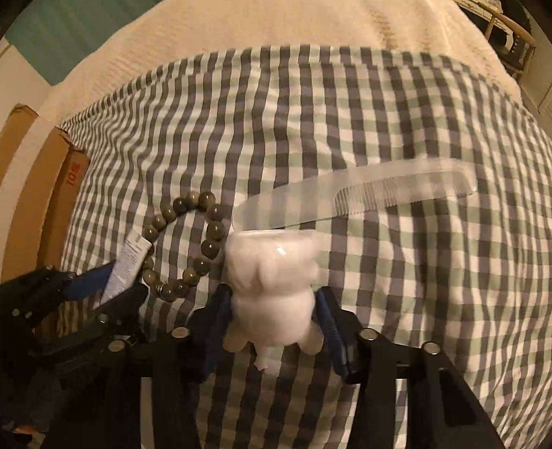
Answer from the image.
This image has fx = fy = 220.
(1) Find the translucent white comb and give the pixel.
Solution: (x=384, y=192)
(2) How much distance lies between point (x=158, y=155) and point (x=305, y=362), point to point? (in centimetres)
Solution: approximately 19.2 cm
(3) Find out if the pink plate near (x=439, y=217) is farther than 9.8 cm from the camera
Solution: not visible
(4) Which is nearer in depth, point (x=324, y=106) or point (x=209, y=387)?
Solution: point (x=209, y=387)
